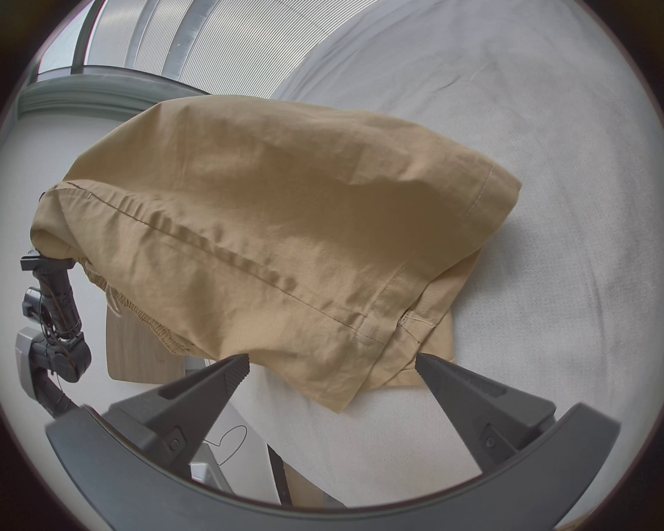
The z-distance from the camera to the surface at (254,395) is 251 millimetres.
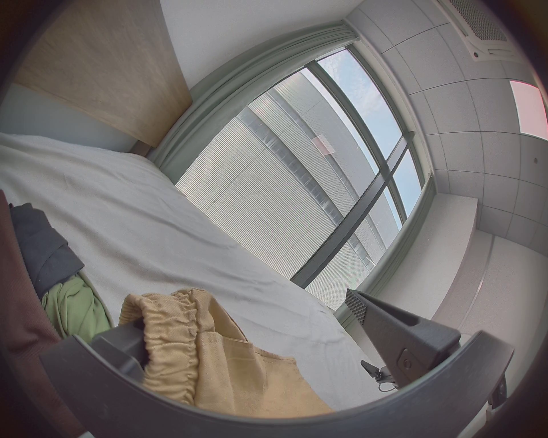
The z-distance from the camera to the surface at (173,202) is 628 millimetres.
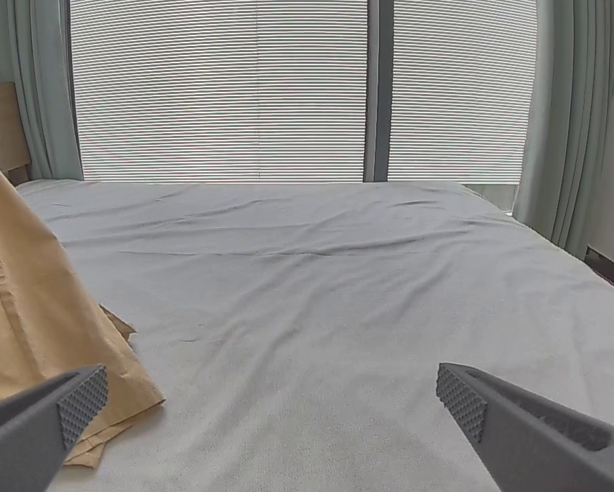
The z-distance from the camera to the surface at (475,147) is 1502 millimetres.
